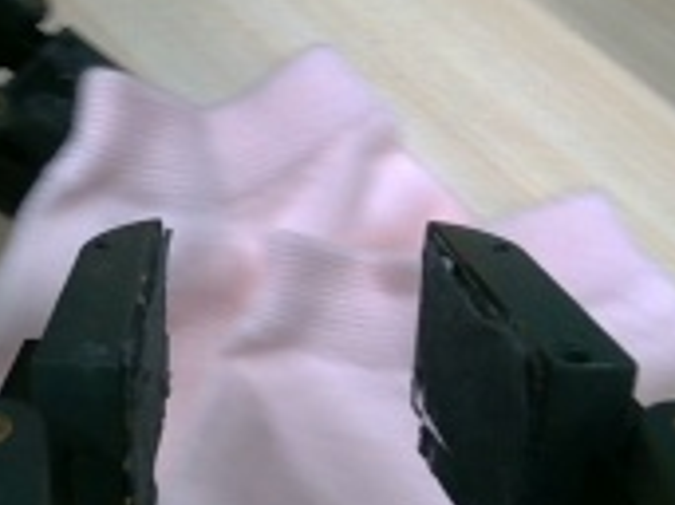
Based on this photo, what's the distance between the spot at (530, 163) and the spot at (5, 57), in millimetres? Answer: 113 millimeters
The spot at (483, 100): less than 110 millimeters from camera? Answer: no
distance from camera to the spot at (530, 163), in millimetres? Answer: 196 millimeters
The spot at (13, 321): more than 210 millimeters from the lens or not? Answer: no
For my depth test, please say which of the spot at (5, 57) and the spot at (503, 155) is the farther object. Answer: the spot at (503, 155)
